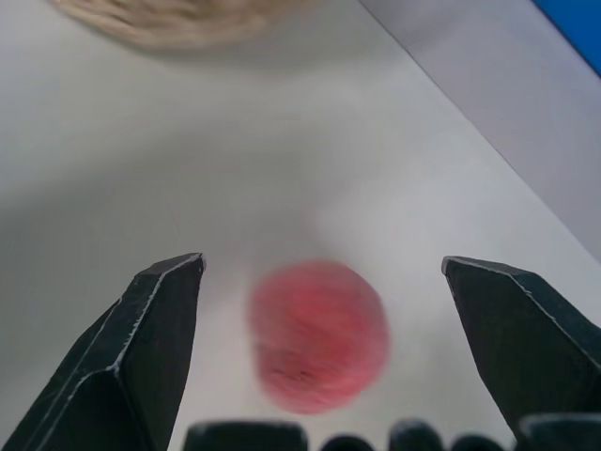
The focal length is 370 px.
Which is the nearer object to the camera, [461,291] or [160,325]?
[160,325]

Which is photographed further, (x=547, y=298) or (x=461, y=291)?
(x=461, y=291)

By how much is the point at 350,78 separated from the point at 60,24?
0.167 meters

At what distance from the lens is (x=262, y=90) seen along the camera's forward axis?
21.4 cm

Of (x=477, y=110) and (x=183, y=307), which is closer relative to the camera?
(x=183, y=307)

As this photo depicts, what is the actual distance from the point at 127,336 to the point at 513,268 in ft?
0.255

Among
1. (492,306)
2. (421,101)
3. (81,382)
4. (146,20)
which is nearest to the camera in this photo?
(81,382)

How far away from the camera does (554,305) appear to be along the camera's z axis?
0.219 feet

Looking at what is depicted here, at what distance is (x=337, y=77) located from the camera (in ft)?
0.782

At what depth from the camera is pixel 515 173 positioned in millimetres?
258

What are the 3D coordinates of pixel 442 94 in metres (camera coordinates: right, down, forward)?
(0.105, -0.094, 0.263)

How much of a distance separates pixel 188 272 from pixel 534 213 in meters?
0.249

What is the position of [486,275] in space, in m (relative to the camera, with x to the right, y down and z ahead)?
(0.043, 0.011, 0.082)

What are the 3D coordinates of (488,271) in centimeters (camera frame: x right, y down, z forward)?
(4.3, 1.0, 8.2)

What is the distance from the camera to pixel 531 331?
6.8 cm

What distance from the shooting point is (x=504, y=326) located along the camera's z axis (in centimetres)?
7.6

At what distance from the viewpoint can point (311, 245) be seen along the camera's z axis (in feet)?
0.596

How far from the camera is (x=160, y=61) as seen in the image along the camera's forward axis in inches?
7.83

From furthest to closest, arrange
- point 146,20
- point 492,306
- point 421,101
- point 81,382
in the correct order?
1. point 421,101
2. point 146,20
3. point 492,306
4. point 81,382

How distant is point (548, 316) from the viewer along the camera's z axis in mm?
64

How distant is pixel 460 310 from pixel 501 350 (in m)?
0.018

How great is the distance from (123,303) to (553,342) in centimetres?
7.7
